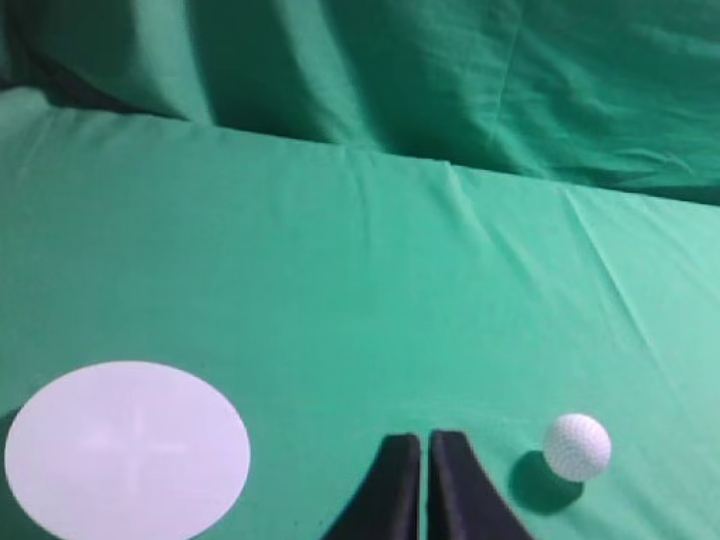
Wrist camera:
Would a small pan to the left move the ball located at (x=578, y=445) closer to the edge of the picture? Yes
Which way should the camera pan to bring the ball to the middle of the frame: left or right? Right
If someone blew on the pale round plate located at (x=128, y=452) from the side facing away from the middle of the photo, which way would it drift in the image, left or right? Right
